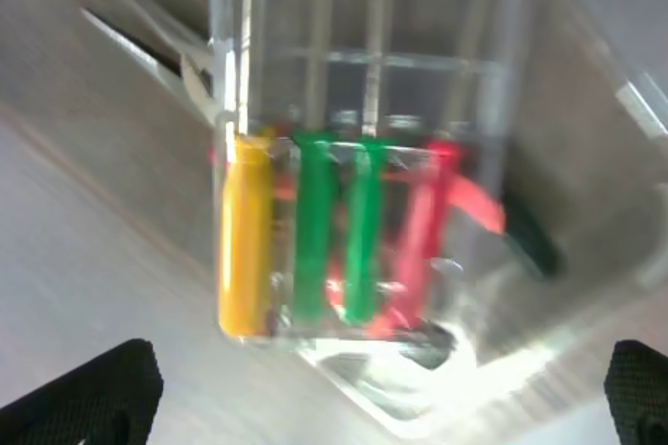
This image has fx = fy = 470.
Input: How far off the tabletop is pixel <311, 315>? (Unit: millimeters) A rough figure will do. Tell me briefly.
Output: It's 44 millimetres up.
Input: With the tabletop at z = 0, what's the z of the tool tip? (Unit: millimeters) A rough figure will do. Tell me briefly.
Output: The tips are 75 millimetres up.
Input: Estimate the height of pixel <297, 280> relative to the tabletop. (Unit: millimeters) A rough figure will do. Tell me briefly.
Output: Its height is 43 millimetres.
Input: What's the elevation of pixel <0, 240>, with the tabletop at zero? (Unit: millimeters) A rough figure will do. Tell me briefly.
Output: It's 0 millimetres up.
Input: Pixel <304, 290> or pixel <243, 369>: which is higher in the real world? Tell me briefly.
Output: It's pixel <304, 290>.
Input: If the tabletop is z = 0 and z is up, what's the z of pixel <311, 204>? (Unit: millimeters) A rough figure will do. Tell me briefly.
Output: It's 36 millimetres up.
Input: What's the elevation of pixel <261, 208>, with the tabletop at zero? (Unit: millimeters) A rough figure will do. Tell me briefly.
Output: It's 44 millimetres up.
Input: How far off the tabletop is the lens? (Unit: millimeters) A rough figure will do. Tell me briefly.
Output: The camera is at 145 millimetres.
